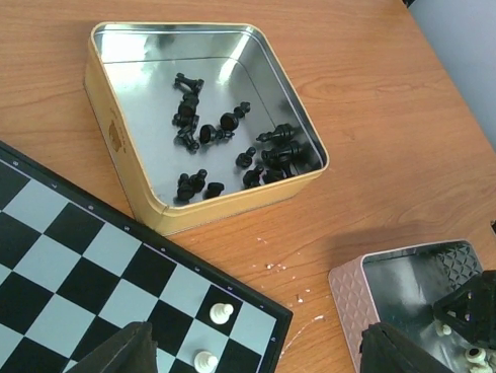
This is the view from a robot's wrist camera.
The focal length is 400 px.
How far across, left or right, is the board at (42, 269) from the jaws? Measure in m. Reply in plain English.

To line the gripper up with the board at (42, 269), it needs to move 0.151 meters left.

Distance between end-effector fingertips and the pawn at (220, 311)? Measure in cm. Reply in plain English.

The distance from the fingertips to the pawn at (220, 311) is 21.9 centimeters.

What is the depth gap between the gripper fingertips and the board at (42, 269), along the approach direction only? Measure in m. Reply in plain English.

Moving straight along its axis, the tool tip reaches the level of the board at (42, 269) after 0.156 meters.

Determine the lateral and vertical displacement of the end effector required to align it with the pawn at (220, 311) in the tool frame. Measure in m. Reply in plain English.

The in-plane displacement from the gripper axis to the pawn at (220, 311) amounts to 0.030 meters left and 0.133 meters down.

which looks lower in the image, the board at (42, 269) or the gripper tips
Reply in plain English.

In the image, the gripper tips appear lower than the board at (42, 269).

